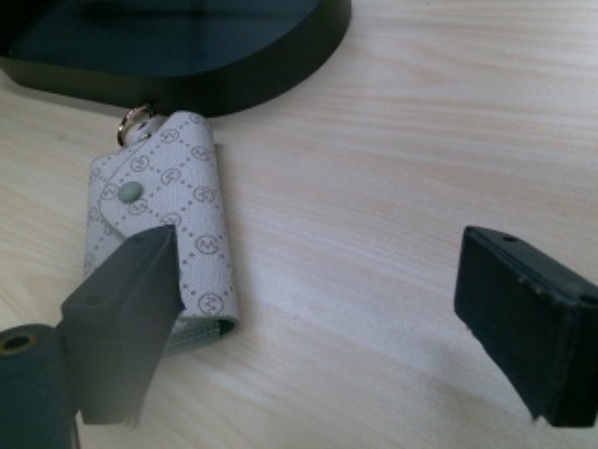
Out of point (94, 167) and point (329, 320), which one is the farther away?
point (94, 167)
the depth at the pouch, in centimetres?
16.6 cm
